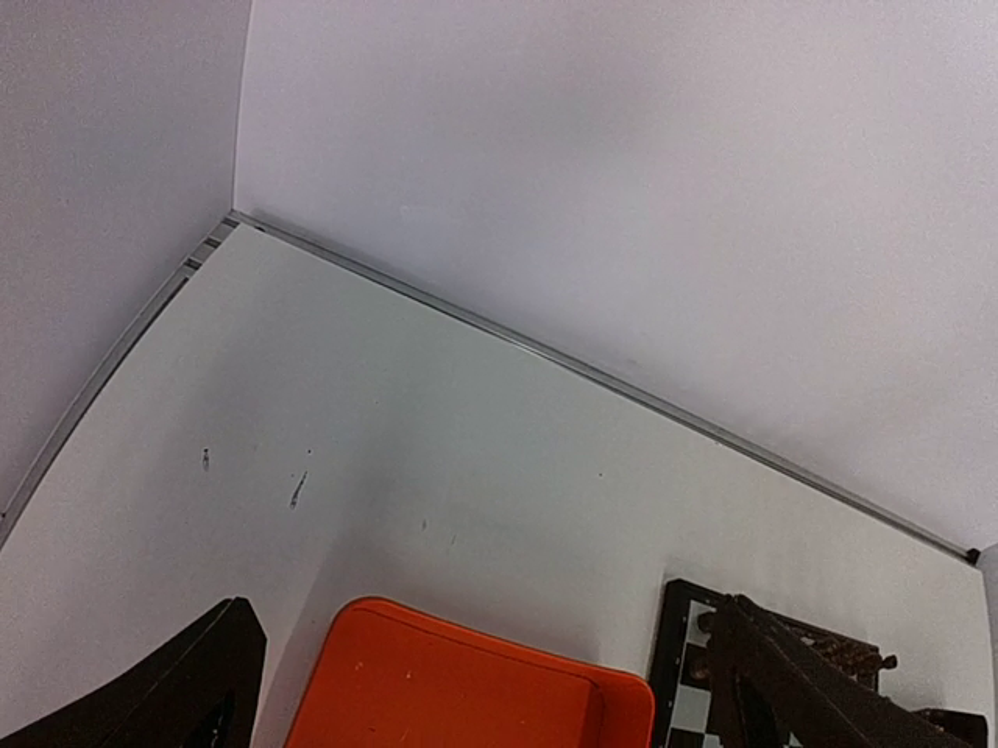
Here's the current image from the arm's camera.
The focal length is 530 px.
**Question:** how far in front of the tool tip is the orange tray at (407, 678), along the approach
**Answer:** Looks like 4.1 inches.

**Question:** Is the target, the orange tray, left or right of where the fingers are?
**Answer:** For the orange tray, it's left.

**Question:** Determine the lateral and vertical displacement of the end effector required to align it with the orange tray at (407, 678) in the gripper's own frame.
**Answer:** It's 1.7 inches to the left and 7.5 inches down in the gripper's frame.

